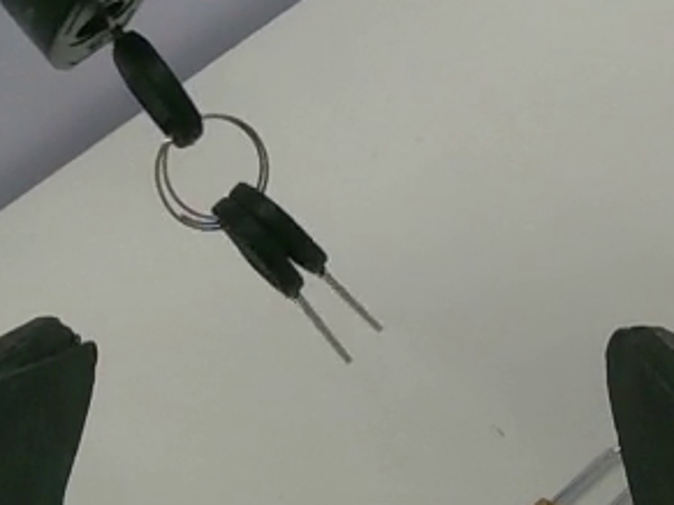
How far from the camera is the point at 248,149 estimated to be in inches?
28.44

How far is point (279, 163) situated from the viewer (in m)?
0.693

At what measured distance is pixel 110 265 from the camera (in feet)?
2.185

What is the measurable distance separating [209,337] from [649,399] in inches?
18.23

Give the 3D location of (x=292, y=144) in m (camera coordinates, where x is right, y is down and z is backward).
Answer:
(-0.034, -0.084, -0.707)

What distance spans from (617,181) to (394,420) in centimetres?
20.8

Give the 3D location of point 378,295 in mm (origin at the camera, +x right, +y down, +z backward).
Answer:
(25, 26, -550)

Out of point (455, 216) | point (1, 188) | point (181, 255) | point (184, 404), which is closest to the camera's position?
point (184, 404)

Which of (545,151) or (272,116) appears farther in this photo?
(272,116)

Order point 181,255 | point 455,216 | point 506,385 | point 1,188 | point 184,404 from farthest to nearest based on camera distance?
point 1,188
point 181,255
point 455,216
point 184,404
point 506,385

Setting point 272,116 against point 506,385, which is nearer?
point 506,385

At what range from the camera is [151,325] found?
0.601m

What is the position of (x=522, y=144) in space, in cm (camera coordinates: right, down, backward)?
(12.6, -7.3, -61.2)

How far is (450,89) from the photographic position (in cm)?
69.3

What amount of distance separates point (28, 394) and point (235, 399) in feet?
1.333

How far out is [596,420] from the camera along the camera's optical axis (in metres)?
0.437

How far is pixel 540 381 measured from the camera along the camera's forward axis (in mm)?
463

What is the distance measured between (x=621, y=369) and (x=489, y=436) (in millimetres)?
318

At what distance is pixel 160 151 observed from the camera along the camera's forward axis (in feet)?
2.336

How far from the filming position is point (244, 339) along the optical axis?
1.841 feet

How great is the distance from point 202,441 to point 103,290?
181mm

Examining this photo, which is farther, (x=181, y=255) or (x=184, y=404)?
(x=181, y=255)

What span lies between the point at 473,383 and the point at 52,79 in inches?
20.00
